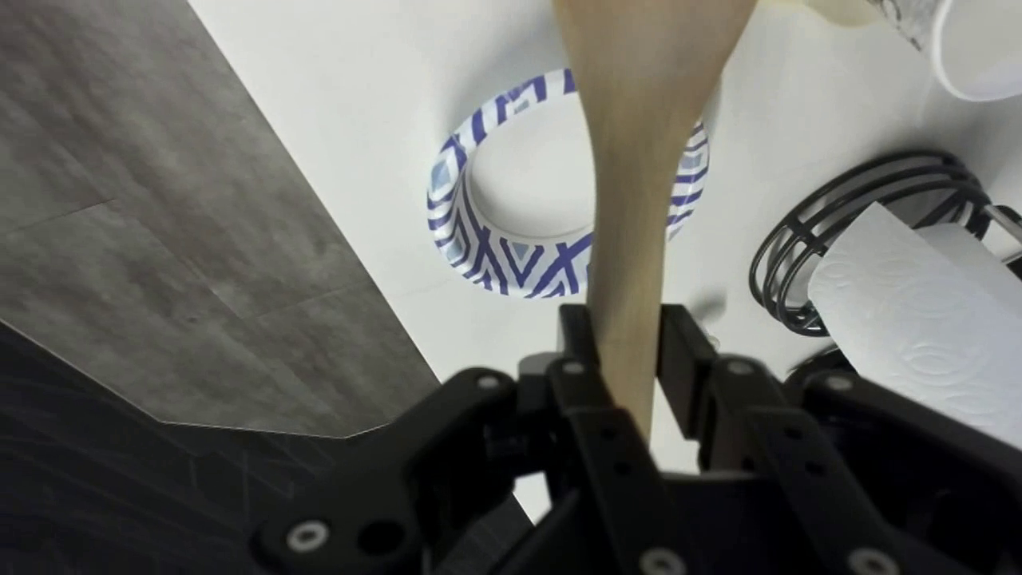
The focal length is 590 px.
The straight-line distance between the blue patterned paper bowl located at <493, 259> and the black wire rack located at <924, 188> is 10.8 inches.
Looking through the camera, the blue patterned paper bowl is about 13.5 inches away.
